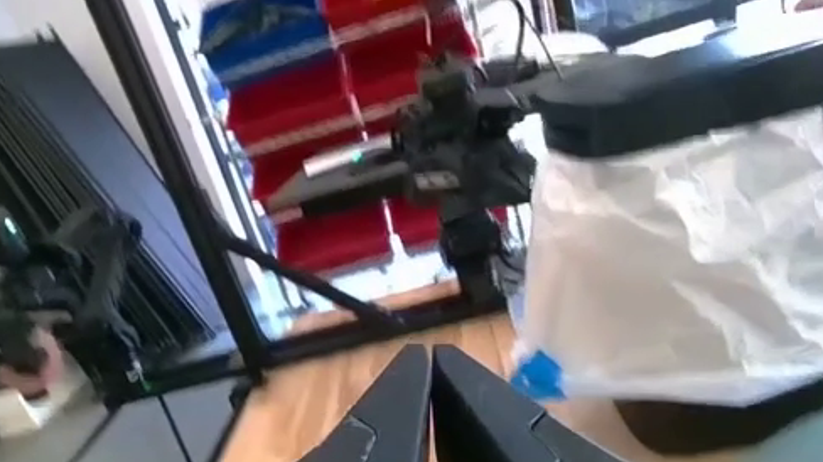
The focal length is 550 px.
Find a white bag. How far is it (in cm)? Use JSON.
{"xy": [726, 265], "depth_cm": 33.4}
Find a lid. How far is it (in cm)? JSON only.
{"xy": [628, 105], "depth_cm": 34.1}
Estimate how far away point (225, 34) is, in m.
2.590
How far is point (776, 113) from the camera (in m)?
0.334
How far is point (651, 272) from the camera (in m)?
0.353
